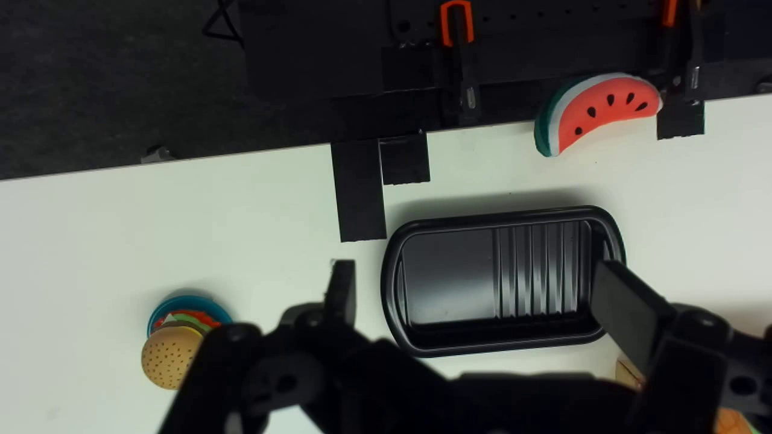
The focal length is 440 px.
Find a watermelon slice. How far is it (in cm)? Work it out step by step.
Position in the image: (609, 111)
Endpoints: (534, 132), (650, 84)
Apparent size = √((650 - 534)² + (132 - 84)²) = 126 px
Actual size ≈ 11.7 cm
Depth = focal length · actual size / apparent size = 440 · 11.7 / 126 = 40.9 cm
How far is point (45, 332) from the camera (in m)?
0.50
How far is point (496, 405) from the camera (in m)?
0.08
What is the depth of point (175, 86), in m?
1.17
